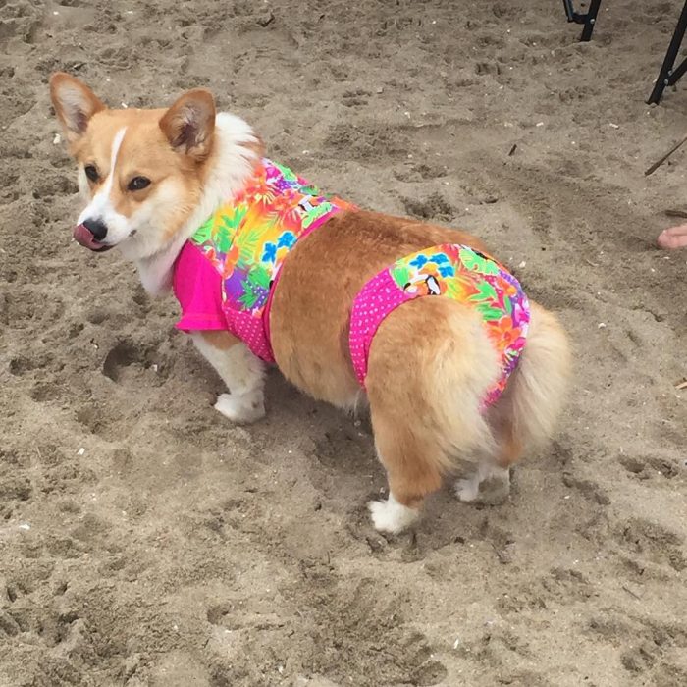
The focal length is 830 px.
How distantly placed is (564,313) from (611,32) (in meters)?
2.81

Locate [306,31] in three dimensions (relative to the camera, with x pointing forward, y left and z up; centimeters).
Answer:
(534, 24, 201)

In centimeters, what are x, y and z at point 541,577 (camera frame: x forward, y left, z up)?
(248, -59, -70)

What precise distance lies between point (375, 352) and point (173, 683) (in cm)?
104

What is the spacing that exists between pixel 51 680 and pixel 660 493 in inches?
76.0

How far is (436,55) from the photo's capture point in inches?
204

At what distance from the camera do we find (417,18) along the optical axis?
5.54 m

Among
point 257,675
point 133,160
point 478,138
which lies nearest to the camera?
point 257,675

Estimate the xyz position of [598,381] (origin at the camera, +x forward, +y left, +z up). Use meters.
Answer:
(3.17, -0.97, -0.14)

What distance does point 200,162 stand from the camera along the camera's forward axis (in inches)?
106

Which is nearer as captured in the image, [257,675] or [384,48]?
[257,675]

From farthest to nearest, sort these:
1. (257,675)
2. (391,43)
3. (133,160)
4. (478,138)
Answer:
(391,43)
(478,138)
(133,160)
(257,675)

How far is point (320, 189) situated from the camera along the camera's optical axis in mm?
4055

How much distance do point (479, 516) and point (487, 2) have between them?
416cm

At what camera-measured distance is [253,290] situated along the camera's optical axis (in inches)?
105

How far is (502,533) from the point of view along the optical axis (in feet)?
8.69

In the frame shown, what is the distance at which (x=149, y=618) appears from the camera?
7.59ft

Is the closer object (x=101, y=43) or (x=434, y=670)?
(x=434, y=670)

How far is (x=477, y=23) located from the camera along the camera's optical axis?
5.45 m

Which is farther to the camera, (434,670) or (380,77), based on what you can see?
(380,77)

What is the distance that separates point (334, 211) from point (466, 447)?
2.94 ft

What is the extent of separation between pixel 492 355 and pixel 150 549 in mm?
1186

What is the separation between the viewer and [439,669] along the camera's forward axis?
7.27ft
